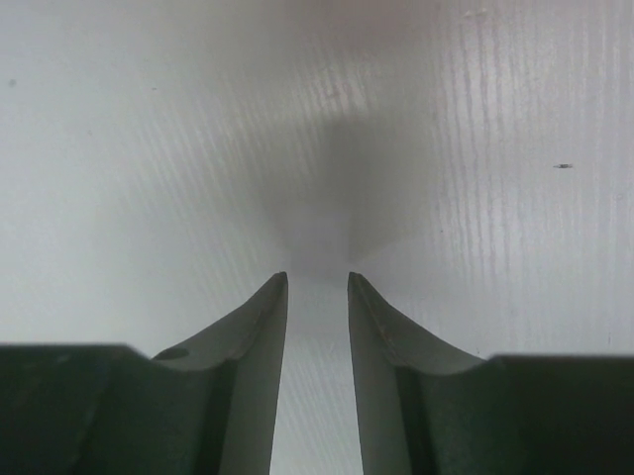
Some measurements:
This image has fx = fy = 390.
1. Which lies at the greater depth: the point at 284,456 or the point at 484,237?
the point at 284,456
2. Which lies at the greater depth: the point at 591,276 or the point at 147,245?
the point at 147,245
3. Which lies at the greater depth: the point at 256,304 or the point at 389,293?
the point at 389,293
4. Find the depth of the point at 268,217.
approximately 157 millimeters
